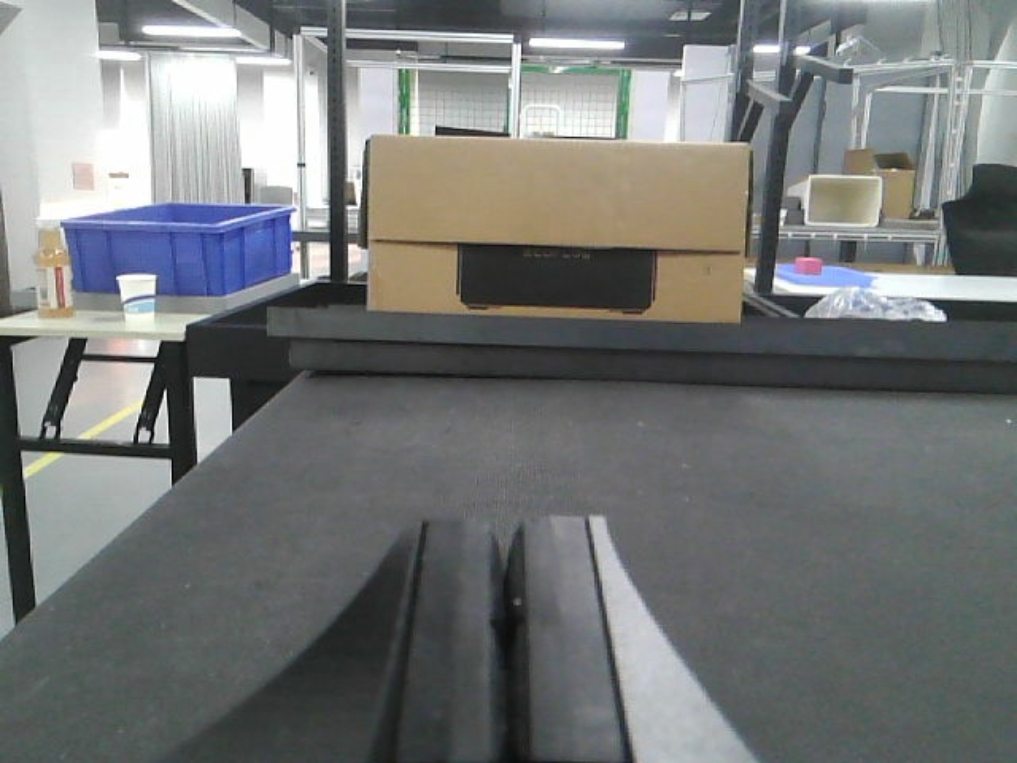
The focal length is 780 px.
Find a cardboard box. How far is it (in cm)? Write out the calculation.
Pixel: (558, 226)
Edge pixels: (367, 223), (748, 233)
Apparent size = √((748 − 367)² + (233 − 223)²) = 381 px
Real size ≈ 45.7 cm
Distance = focal length × real size / apparent size = 780 × 45.7 / 381 = 93.6 cm
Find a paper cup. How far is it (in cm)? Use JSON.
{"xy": [137, 294], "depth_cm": 142.7}
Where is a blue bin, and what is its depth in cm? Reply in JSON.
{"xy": [178, 248], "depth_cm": 149.5}
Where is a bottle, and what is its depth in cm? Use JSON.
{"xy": [56, 269], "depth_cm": 142.9}
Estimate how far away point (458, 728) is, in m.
0.073
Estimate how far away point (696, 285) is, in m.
0.946
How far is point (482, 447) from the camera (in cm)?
71.3
